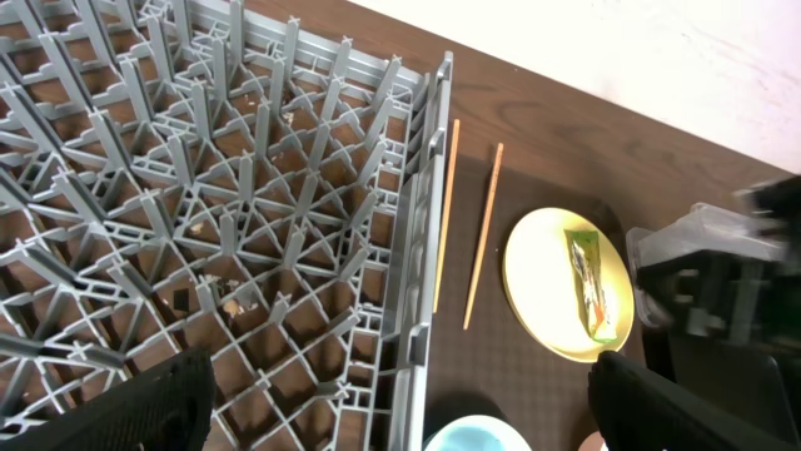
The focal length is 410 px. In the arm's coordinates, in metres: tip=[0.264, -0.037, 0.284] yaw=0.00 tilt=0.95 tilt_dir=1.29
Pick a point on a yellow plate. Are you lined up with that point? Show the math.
Yellow plate: at (538, 268)
Where the gripper would land, going straight down: (276, 402)
Gap right in the picture ~ 0.282 m
Gap up in the picture ~ 0.154 m
Picture right, in the arm's axes = (cos(yaw), sin(yaw)) = (cos(0.00), sin(0.00)) = (1.000, 0.000)
Picture up, in the arm's axes = (-sin(yaw), cos(yaw)) = (0.000, 1.000)
Move = gap right * picture right + gap up * picture up = 0.282 * (1.000, 0.000) + 0.154 * (0.000, 1.000) = (0.282, 0.154) m
Target = tip + move = (0.264, -0.037) + (0.282, 0.154) = (0.546, 0.117) m
Distance to move = sqrt(0.282**2 + 0.154**2) = 0.321 m
Lined up (within 0.02 m)? 0.321 >= 0.02, so no
